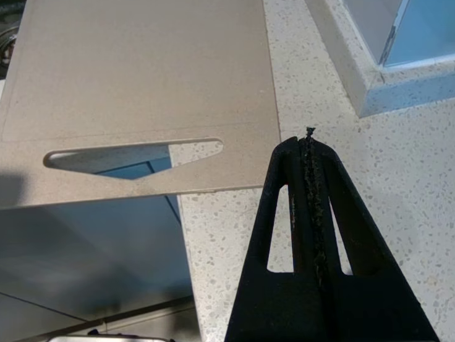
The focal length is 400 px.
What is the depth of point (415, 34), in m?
0.30
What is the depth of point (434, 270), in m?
0.29
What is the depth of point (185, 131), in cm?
34.4
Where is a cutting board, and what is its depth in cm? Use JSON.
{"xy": [141, 69], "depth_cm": 37.6}
